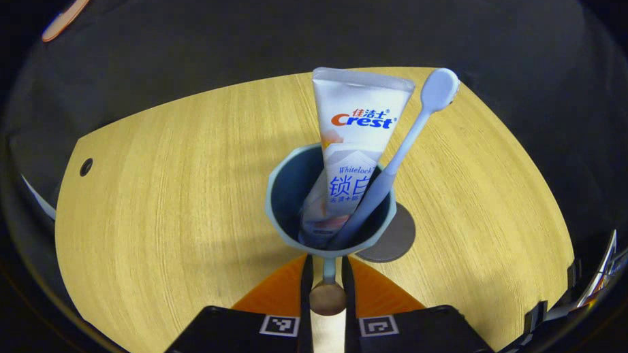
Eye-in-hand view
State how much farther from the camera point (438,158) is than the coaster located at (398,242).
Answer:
6.7 cm.
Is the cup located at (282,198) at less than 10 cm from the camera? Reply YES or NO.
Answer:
NO.
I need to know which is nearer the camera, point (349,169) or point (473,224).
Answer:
Point (349,169).
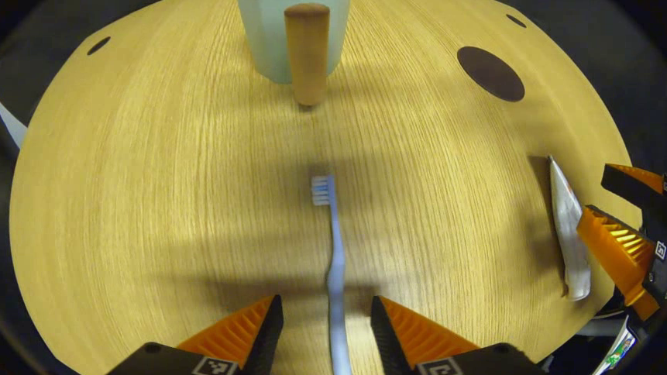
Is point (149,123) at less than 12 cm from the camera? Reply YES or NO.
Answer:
NO.
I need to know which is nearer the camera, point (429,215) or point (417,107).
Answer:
Point (429,215).
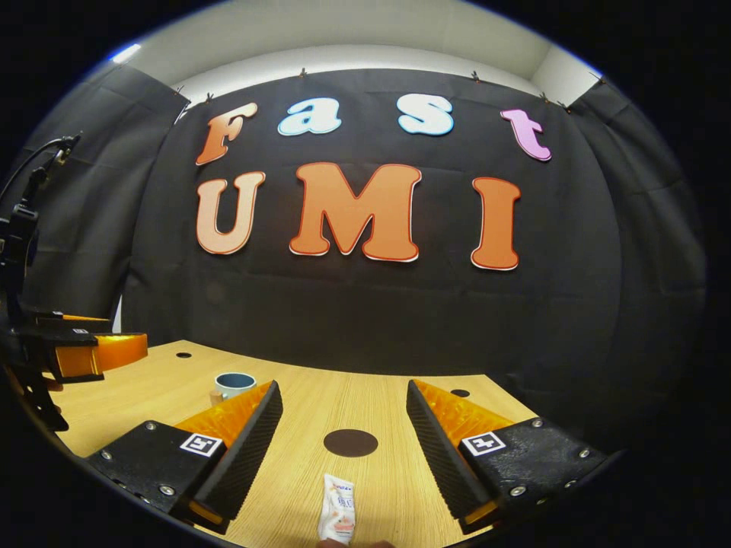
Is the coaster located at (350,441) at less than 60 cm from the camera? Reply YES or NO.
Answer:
YES.
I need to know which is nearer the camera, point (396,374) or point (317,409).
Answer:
Point (317,409).
